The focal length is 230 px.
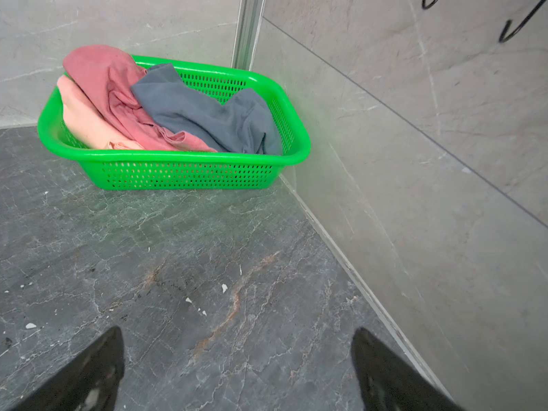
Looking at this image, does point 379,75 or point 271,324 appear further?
point 379,75

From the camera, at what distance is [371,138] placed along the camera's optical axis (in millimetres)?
361

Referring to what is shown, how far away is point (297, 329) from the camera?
11.62 inches

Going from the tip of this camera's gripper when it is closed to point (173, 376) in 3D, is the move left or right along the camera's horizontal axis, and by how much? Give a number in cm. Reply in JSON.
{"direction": "left", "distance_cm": 8.9}

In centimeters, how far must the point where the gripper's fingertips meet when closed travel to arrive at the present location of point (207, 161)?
23.7

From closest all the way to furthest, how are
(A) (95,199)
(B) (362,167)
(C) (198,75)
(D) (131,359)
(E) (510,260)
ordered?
(D) (131,359)
(E) (510,260)
(A) (95,199)
(B) (362,167)
(C) (198,75)

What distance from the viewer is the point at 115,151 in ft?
0.806

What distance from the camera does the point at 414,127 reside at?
1.039 feet

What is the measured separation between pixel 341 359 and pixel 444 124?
282 millimetres

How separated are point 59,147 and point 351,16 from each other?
0.409 meters

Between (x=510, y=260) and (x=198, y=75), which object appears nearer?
(x=510, y=260)

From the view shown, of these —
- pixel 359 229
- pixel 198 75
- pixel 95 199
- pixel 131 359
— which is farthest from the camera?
pixel 198 75

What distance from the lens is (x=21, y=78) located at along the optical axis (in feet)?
1.054

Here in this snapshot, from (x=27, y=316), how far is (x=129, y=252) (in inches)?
4.47

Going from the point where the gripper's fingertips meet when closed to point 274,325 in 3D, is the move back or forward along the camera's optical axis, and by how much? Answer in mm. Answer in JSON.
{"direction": "forward", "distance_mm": 196}

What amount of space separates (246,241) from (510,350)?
319 mm

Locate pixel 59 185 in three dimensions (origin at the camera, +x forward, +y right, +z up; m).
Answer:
(0.300, -0.321, 0.028)

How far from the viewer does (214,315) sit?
0.889ft

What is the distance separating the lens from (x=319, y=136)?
0.434 m

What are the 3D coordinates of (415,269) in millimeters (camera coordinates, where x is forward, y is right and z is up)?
(355, 192, -83)

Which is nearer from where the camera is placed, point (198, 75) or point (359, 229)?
point (359, 229)

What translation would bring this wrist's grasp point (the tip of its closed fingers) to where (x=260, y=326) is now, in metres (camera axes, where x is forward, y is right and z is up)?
(0.189, -0.004, -0.088)

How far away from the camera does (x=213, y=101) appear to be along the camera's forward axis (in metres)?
0.384

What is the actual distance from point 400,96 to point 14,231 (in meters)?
0.516

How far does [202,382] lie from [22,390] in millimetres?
163

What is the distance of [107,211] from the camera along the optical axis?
0.302 meters

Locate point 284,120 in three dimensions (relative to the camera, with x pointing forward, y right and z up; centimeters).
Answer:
(43.0, 1.5, 14.6)
